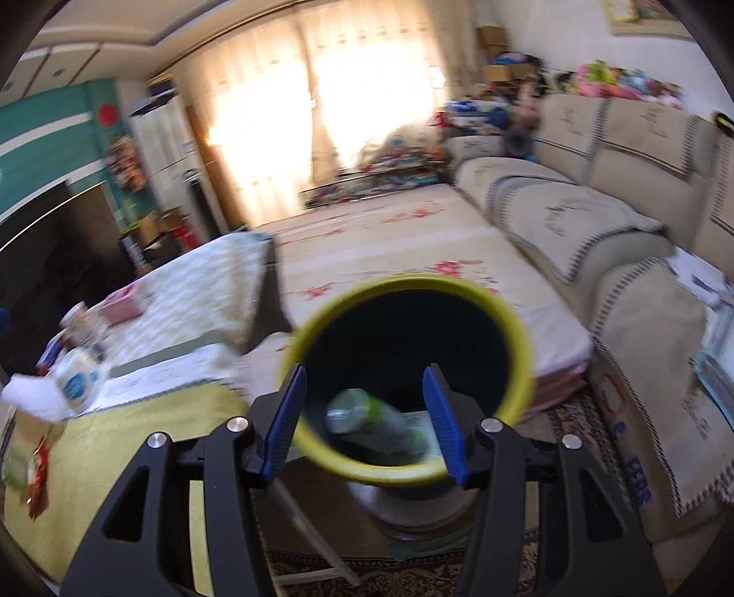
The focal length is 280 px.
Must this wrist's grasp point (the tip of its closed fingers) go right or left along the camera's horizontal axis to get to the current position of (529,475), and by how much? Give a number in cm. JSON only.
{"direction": "right", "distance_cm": 4.7}

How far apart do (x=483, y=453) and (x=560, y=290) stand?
3.321 feet

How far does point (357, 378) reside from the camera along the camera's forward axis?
0.332 metres

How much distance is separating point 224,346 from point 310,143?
104.26 inches

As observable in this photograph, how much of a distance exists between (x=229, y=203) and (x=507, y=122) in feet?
8.617

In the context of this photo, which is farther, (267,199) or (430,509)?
(267,199)

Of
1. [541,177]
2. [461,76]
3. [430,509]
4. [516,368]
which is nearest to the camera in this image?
[516,368]

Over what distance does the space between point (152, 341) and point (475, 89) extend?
9.784 feet

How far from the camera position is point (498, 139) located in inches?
62.51

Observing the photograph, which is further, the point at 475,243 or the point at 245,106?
the point at 245,106

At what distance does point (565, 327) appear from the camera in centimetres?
74.8

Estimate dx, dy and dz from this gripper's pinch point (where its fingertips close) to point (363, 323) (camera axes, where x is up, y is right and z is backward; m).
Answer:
(0.011, -0.003, -0.198)

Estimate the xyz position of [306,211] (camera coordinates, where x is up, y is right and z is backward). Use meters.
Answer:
(0.846, -0.551, -2.546)

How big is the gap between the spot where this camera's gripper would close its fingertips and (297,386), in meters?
0.036

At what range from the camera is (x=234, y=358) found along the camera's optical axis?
0.763 ft

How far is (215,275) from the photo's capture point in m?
0.350

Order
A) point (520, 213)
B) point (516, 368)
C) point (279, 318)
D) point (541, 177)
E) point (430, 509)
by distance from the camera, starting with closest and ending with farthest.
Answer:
point (516, 368) < point (430, 509) < point (279, 318) < point (520, 213) < point (541, 177)

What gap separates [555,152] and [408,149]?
4.659ft

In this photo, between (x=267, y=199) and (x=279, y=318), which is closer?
(x=279, y=318)

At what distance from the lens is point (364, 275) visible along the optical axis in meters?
1.292

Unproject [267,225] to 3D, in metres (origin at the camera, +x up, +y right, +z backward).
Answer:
(0.731, -0.934, -2.537)

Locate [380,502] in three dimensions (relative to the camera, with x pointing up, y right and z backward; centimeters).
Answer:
(-29.7, 2.3, -34.1)

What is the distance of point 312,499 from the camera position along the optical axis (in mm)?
681

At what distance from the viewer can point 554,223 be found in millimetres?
802

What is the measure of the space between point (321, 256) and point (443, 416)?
5.019 feet

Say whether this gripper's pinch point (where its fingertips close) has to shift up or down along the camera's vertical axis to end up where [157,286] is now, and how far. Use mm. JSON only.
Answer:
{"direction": "up", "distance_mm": 62}

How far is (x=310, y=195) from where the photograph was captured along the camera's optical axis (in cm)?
252.5
